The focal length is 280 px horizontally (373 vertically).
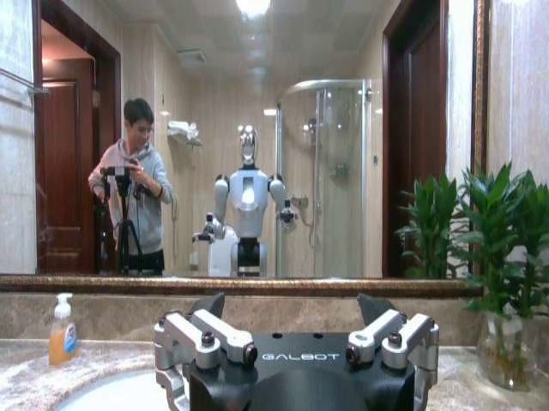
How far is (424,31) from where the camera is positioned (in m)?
1.480

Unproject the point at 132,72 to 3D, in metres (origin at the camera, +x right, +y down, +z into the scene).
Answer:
(-1.106, -0.779, 2.073)

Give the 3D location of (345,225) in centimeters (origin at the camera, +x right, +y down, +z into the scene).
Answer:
(55.9, 10.0, 234.6)

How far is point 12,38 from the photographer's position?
1.269 metres

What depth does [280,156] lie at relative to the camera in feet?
8.792

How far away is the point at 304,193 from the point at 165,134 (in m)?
1.291

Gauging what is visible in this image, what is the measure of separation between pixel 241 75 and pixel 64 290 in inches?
87.87

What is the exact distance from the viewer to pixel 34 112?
1.381 meters

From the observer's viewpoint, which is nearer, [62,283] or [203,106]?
[62,283]

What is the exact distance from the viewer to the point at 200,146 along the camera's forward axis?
2739 mm

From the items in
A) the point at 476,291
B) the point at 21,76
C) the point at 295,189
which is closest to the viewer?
the point at 476,291

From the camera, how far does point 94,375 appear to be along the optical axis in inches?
26.53

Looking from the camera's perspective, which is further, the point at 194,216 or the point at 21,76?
the point at 194,216

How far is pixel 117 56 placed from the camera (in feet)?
6.520

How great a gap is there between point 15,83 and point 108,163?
0.483m

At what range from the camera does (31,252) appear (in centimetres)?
137.9

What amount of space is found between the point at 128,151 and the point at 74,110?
1.814 feet

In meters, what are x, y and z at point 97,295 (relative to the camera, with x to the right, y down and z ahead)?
(-0.519, 0.184, 0.782)

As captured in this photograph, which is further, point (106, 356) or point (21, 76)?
point (21, 76)

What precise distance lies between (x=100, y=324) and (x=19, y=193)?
96.4 centimetres

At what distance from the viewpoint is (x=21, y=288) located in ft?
2.590

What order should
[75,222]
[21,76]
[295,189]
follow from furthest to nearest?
1. [295,189]
2. [75,222]
3. [21,76]

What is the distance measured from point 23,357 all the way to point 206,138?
216.7cm
